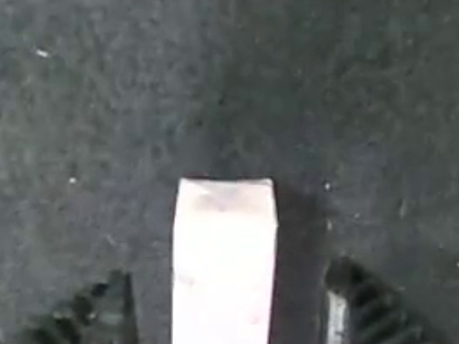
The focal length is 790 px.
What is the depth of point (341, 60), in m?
0.12
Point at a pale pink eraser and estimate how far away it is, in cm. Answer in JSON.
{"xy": [227, 224], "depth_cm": 12.0}
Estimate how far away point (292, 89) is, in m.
0.13
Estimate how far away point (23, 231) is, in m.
0.14
